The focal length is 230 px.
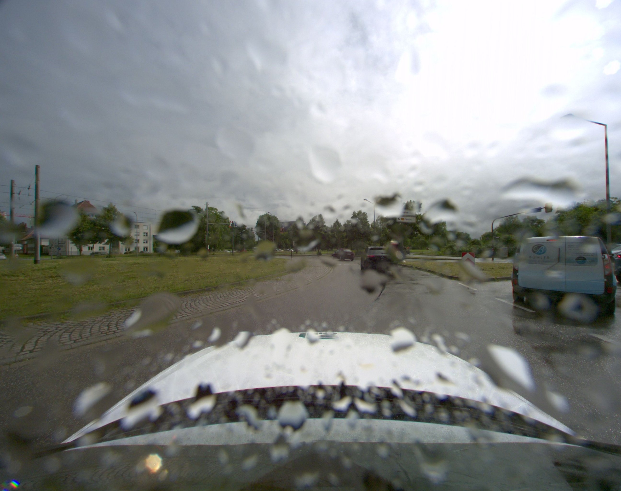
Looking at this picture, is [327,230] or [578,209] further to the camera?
[327,230]

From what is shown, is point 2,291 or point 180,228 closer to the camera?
point 2,291

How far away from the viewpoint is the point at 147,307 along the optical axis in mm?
5345

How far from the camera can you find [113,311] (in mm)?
4948

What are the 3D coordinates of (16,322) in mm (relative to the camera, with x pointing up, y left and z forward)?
(-1406, 5431, 4226)

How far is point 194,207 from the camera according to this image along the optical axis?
6332 centimetres

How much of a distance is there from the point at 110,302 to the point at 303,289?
198 inches

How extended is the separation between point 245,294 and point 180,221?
7517 centimetres

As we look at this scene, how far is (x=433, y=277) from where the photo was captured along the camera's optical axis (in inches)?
441

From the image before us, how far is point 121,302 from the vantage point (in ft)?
18.0

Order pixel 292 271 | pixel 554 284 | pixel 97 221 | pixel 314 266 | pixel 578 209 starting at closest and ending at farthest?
pixel 554 284 → pixel 292 271 → pixel 314 266 → pixel 578 209 → pixel 97 221

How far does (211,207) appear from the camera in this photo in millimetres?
67076

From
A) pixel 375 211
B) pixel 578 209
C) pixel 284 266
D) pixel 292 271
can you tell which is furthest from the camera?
pixel 578 209

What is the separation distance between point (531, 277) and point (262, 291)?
741 cm

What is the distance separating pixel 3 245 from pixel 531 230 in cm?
12985

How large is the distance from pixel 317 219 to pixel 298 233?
12.3 meters

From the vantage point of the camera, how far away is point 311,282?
9.39 m

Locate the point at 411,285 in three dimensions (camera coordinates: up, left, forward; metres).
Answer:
(-1.57, -3.74, 8.95)

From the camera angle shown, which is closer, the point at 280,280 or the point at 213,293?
the point at 213,293

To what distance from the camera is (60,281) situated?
8.08 metres

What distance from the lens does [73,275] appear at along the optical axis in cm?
964

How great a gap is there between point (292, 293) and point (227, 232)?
78559 mm

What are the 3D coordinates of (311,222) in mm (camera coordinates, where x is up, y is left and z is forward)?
(4931, 777, 53652)
